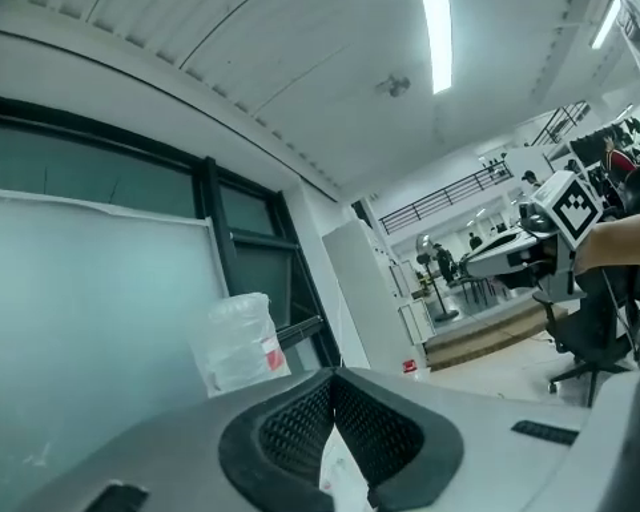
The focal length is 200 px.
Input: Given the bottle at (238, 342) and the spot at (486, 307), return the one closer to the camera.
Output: the bottle at (238, 342)
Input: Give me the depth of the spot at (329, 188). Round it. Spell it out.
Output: two hundred ninety-nine centimetres
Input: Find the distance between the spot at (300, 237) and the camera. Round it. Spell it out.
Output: two hundred seventeen centimetres
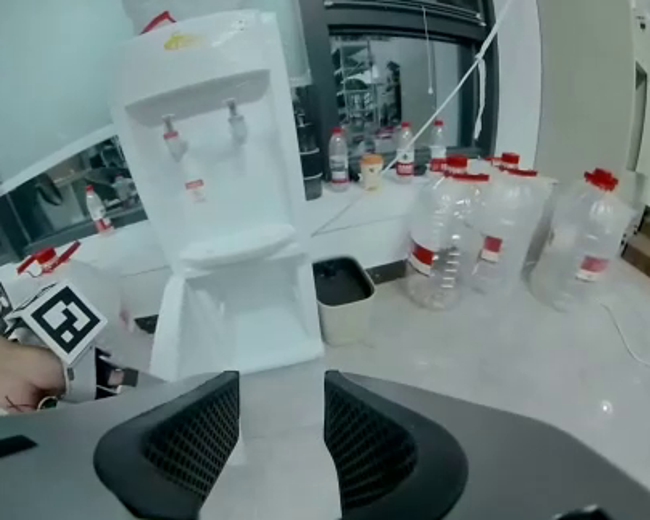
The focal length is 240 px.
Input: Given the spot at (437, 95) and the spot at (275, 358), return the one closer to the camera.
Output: the spot at (275, 358)
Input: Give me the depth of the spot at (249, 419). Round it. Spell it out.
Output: fifty-six centimetres
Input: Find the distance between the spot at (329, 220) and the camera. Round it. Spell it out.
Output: eighty-one centimetres
